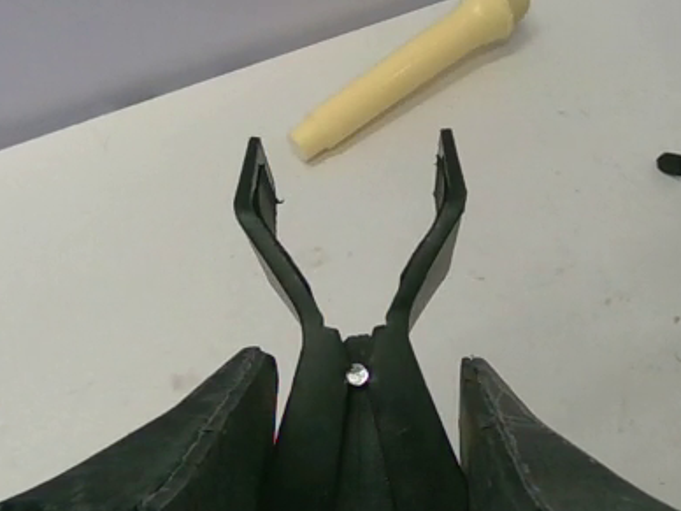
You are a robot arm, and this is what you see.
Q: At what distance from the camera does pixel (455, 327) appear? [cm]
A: 49.8 cm
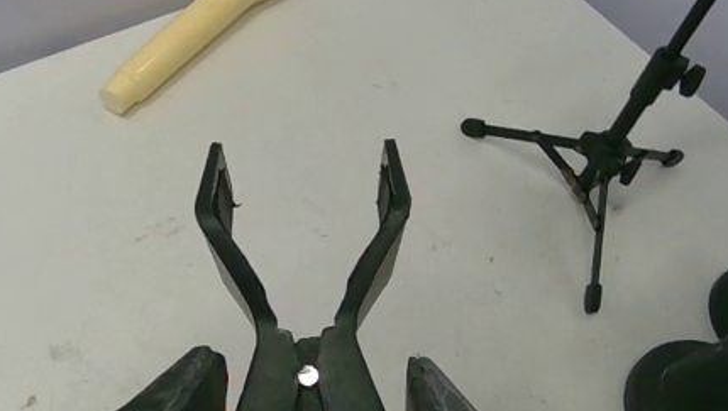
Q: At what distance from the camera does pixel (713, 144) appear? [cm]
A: 70.0 cm
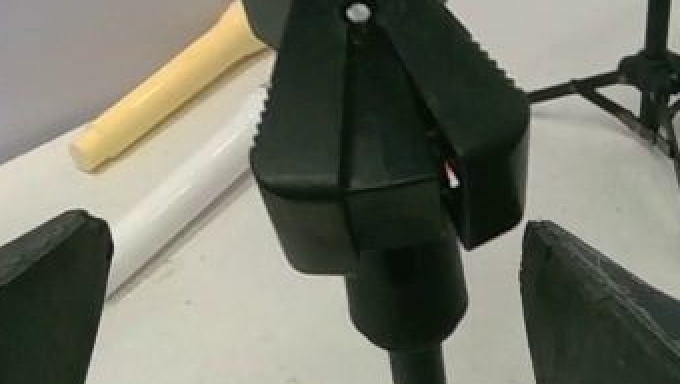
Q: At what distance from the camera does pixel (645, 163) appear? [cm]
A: 58.1 cm
